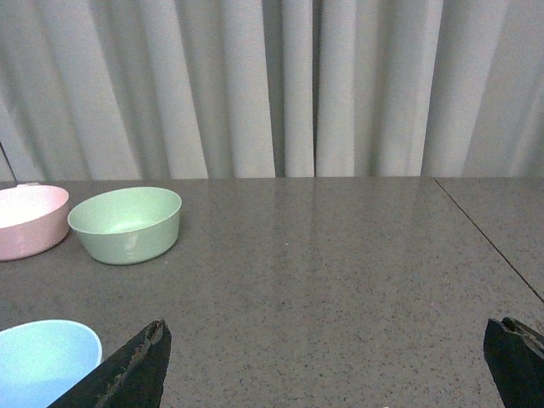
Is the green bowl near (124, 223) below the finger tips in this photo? No.
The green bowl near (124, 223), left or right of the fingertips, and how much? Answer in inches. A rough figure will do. That's 8 inches to the left.
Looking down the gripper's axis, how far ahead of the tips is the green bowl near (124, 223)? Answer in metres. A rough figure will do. The green bowl near (124, 223): 0.34 metres.
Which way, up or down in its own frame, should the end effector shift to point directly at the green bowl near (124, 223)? Move down.
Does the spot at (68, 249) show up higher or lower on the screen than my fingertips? In the image, the spot at (68, 249) appears higher than the fingertips.
